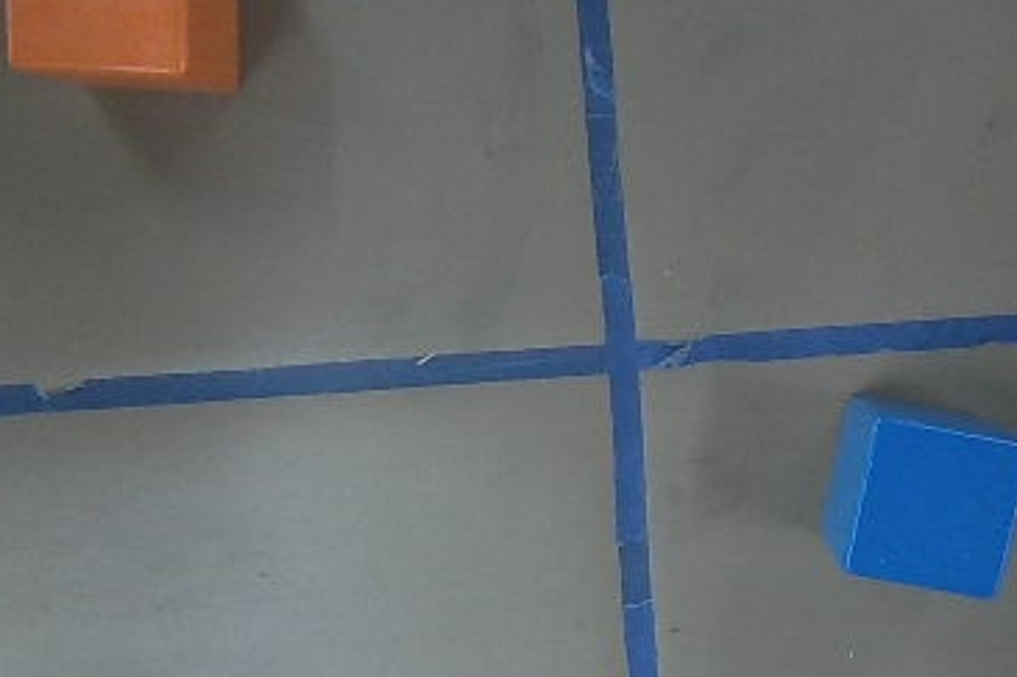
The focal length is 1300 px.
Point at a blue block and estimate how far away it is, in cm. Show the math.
Position in the image: (932, 483)
Edge pixels: (909, 582), (943, 413)
Apparent size = sqrt((943 - 909)^2 + (582 - 413)^2) = 172 px
Actual size ≈ 5.2 cm
Distance from the camera = focal length * actual size / apparent size = 1300 * 5.2 / 172 = 39.3 cm
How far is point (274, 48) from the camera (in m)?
0.403
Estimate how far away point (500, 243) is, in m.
0.415
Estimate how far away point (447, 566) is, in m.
0.433
